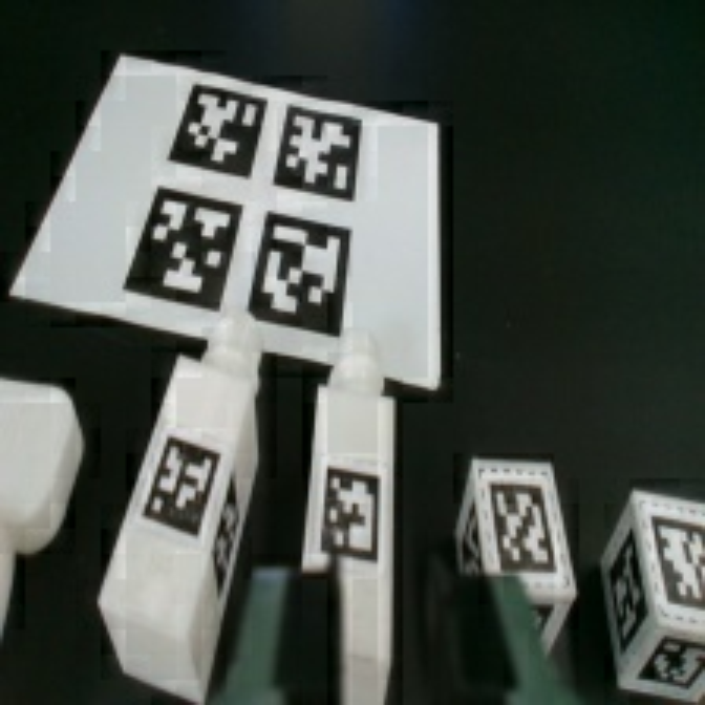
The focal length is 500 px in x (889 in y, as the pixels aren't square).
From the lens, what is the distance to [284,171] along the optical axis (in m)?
0.293

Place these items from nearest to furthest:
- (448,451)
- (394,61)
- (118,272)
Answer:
1. (448,451)
2. (118,272)
3. (394,61)

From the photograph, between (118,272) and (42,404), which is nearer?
(42,404)

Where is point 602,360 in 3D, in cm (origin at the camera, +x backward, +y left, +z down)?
(-25.3, -12.5, 0.4)

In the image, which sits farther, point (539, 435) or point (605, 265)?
point (605, 265)

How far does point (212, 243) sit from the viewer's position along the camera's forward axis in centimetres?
26.4

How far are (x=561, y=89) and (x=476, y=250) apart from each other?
0.131 m

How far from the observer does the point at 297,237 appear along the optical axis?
0.271 metres

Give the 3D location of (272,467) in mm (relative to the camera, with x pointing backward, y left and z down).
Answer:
(-213, 37, 29)

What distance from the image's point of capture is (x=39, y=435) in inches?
7.26

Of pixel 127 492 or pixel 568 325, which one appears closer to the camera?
pixel 127 492

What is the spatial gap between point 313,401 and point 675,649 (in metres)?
0.149

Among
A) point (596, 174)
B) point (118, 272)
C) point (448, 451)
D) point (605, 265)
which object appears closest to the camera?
point (448, 451)

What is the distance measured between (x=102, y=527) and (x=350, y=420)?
0.101 m

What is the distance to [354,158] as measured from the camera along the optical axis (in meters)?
0.304

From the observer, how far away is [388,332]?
249mm

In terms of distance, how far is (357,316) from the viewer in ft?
0.825

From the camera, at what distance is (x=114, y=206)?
27.0 cm

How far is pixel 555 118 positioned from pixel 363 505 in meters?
0.243

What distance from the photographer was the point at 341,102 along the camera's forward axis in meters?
0.328

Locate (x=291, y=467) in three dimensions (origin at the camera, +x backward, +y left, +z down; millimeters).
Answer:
(-214, 29, 29)

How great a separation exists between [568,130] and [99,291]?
29.1 centimetres

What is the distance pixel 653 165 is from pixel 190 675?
1.062 feet
